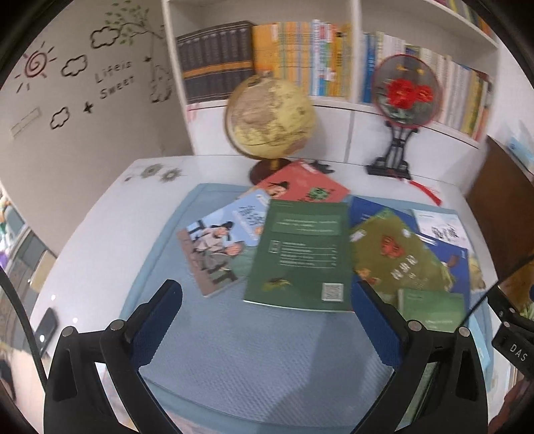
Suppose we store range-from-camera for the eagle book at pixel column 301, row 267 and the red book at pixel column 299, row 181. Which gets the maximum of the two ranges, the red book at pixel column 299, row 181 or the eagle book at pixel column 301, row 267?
the red book
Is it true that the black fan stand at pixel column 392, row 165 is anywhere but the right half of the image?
no
